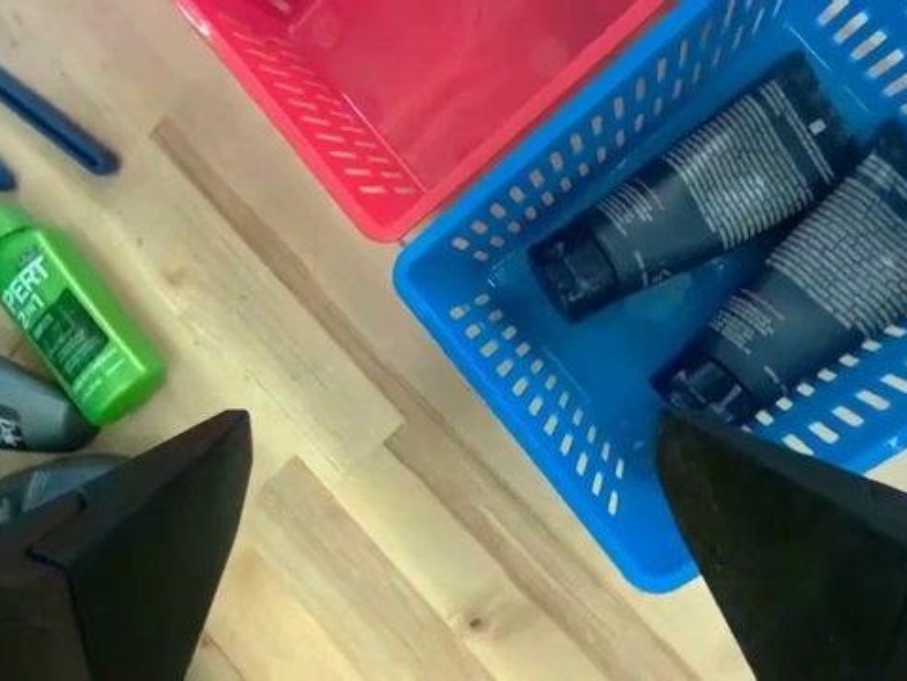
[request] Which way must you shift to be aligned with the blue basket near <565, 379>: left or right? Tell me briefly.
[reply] Should be right.
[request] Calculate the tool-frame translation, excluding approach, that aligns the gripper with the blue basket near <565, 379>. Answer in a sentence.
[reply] Go 44 millimeters to the right and 32 millimeters down.
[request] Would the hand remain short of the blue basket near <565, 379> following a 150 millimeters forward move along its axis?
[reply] No
